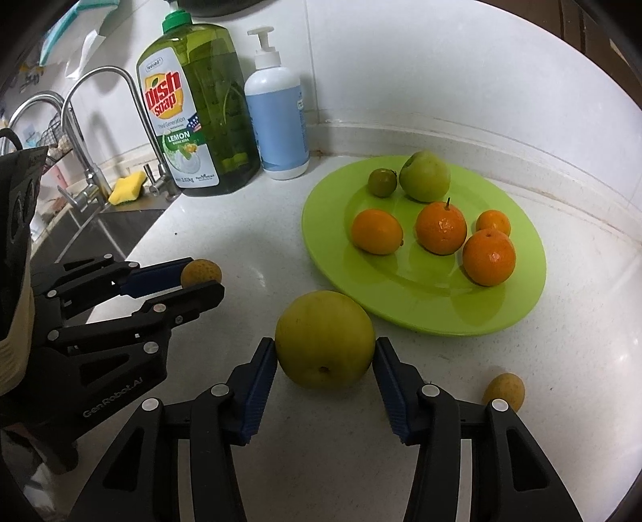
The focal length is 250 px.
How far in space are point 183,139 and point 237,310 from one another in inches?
7.90

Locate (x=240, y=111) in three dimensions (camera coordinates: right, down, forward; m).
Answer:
(-0.095, -0.187, 0.224)

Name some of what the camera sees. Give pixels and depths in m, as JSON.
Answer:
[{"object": "green plate", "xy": [498, 317], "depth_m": 0.128}, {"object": "large yellow-green fruit", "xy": [325, 339], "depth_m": 0.101}]

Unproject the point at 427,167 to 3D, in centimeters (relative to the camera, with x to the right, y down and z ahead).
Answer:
(9.2, -9.7, 19.2)

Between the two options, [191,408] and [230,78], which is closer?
[191,408]

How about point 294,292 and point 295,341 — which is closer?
point 295,341

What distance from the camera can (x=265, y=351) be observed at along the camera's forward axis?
0.10m

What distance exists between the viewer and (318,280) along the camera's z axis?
0.596 feet

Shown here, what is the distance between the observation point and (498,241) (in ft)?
0.45

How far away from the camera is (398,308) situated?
14.2cm

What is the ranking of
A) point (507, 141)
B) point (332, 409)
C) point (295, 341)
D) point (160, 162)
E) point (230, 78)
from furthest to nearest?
point (160, 162) → point (507, 141) → point (230, 78) → point (332, 409) → point (295, 341)

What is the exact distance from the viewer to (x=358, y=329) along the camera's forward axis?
0.349 feet

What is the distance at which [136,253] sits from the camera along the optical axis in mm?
229

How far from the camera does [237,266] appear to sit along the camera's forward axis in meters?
0.20

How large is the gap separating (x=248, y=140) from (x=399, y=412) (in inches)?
11.86

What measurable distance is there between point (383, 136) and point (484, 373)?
0.28 meters

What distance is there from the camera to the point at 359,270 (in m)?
0.17

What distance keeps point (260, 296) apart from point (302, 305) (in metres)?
0.07
